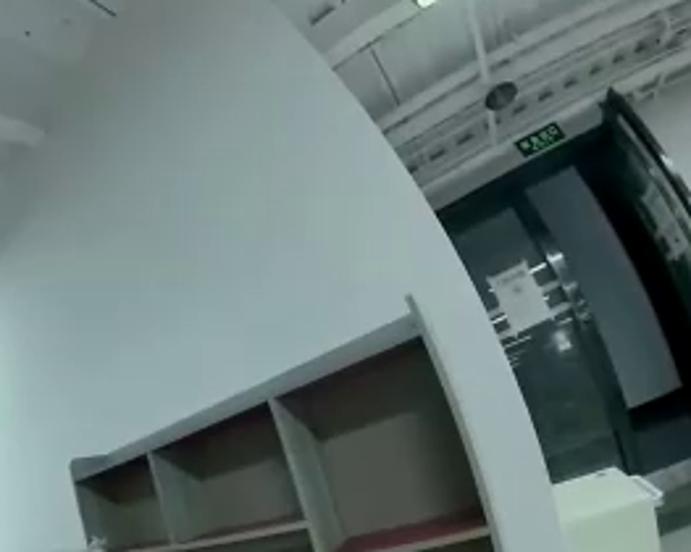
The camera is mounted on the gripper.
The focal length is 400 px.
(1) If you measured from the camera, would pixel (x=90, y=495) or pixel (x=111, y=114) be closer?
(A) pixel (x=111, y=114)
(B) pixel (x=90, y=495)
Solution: B
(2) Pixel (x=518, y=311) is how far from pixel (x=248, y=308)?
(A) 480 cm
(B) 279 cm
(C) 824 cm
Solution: B
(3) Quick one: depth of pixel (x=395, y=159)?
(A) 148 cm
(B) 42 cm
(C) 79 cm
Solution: C
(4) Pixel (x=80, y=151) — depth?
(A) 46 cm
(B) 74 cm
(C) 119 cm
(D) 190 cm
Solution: C
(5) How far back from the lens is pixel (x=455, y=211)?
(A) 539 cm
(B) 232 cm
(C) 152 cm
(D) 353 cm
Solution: D
